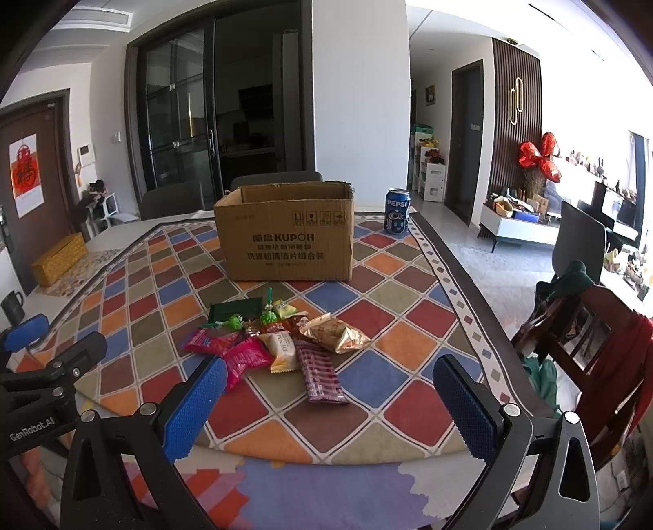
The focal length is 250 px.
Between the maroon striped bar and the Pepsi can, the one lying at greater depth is the Pepsi can.
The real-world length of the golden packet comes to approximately 76 mm.
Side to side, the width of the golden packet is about 40 mm.
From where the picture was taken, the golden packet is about 295 mm away.
